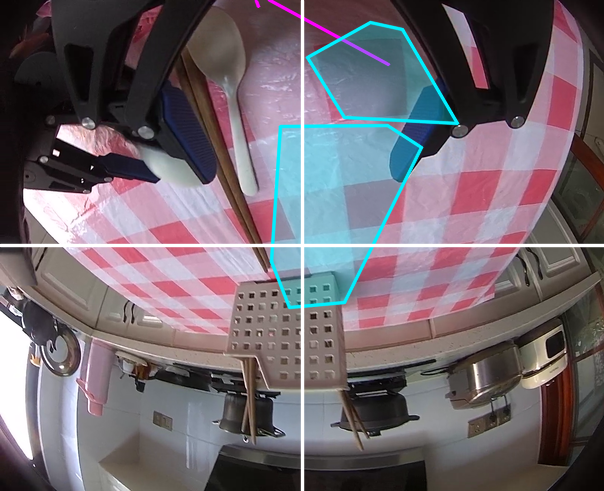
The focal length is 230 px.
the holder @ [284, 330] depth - 27 centimeters.
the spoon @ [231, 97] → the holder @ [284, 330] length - 25 centimeters.
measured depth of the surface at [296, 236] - 24 centimeters.
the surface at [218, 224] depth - 23 centimeters.
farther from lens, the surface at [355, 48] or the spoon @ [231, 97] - The spoon @ [231, 97].
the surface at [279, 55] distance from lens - 11 centimeters.
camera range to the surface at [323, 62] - 11 centimeters.
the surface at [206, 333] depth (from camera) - 59 centimeters.
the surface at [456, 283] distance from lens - 34 centimeters.
